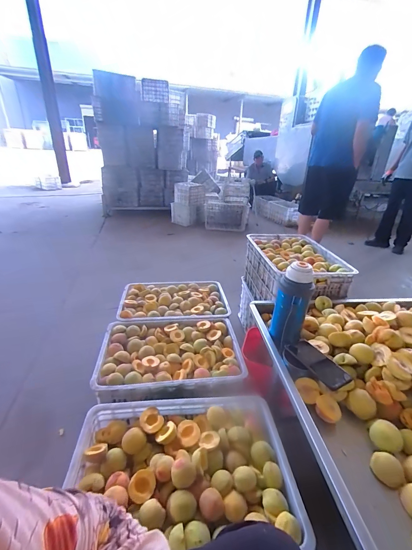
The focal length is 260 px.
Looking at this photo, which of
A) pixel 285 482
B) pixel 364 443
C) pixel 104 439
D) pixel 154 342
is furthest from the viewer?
pixel 154 342

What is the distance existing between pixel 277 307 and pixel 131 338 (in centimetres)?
61.8

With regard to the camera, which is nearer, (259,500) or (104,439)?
(259,500)

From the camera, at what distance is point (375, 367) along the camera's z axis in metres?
0.686

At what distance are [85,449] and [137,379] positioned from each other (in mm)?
239

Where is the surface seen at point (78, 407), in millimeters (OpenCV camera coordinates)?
(-592, 612, 1190)

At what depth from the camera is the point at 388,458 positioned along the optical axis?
51.9cm

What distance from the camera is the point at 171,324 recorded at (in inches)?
44.52

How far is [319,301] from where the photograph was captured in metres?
1.002

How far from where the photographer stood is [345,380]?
62.6 cm

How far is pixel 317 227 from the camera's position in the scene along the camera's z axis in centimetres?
266.8

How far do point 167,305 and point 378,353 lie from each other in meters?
0.881

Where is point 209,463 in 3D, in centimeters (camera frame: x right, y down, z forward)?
(0.8, 49.4, 67.2)

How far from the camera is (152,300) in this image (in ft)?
4.276

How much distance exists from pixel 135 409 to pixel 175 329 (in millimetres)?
385

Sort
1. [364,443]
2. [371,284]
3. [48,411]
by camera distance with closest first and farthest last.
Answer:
1. [364,443]
2. [48,411]
3. [371,284]

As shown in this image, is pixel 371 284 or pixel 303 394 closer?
pixel 303 394

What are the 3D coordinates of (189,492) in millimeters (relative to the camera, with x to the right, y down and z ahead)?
(-38, 506, 598)

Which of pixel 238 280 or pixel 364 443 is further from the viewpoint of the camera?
pixel 238 280

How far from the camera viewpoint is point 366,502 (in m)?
0.489

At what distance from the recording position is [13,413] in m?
1.129

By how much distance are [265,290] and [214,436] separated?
0.674 m

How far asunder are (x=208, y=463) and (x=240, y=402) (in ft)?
0.637
